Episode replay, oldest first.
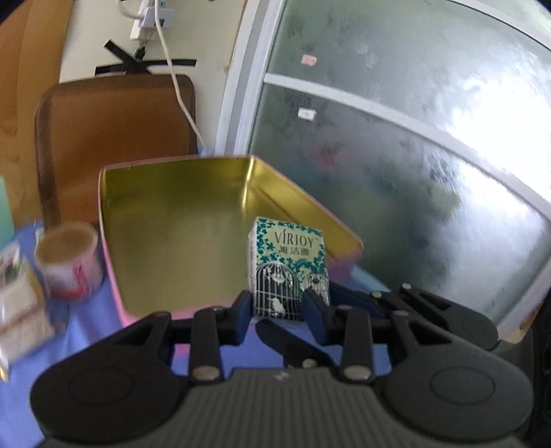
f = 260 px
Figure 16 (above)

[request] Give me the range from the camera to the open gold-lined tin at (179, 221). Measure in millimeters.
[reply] 382mm
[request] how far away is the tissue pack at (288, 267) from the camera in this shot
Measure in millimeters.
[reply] 162mm
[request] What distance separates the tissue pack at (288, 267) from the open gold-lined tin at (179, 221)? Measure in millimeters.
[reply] 279mm
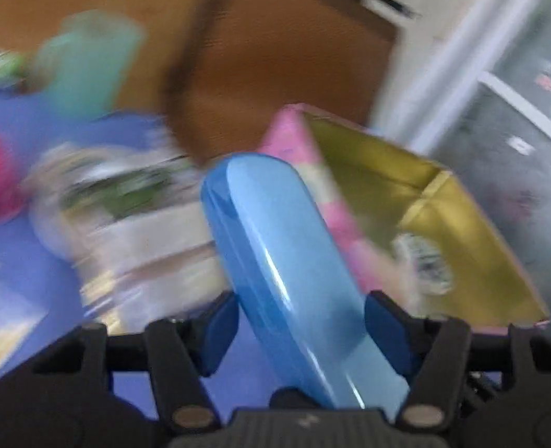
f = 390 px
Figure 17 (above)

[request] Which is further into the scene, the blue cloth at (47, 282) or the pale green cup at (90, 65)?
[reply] the pale green cup
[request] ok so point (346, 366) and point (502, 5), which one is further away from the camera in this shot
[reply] point (502, 5)
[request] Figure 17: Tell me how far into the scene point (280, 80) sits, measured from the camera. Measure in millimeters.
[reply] 519mm
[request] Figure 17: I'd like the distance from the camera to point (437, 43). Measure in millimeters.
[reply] 637mm
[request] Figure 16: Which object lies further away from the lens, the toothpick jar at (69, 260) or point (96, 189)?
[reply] point (96, 189)
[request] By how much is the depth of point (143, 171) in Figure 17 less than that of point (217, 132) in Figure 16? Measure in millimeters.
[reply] 358mm
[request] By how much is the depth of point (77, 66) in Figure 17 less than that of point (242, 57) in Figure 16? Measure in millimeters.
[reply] 175mm
